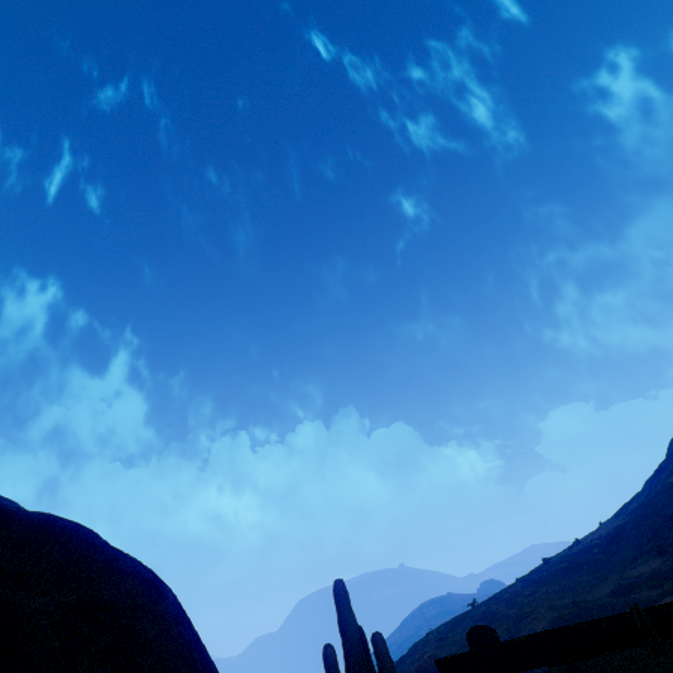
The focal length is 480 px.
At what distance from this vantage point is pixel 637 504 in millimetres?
43362

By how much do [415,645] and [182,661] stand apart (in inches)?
1729

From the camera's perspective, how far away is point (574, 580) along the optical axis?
35.0 meters

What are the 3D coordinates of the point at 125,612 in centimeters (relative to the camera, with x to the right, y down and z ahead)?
(-312, 403, 674)

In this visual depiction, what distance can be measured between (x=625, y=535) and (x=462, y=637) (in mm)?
13550

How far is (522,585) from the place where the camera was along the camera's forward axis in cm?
3830

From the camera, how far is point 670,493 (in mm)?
35022

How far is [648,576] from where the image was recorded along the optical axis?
26306mm

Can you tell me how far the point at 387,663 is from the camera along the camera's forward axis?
941 centimetres

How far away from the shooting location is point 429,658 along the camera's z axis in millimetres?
30162

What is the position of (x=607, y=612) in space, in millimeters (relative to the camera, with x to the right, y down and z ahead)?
(12706, 13136, 24653)

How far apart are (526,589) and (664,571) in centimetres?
1326

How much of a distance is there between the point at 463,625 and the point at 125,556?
3741 cm

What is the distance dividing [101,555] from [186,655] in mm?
2301

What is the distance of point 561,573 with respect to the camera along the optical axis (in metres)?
37.0

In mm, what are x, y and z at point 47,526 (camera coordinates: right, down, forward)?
(-5342, 3496, 8284)

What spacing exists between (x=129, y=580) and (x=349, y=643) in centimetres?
479

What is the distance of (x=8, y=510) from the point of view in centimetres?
838
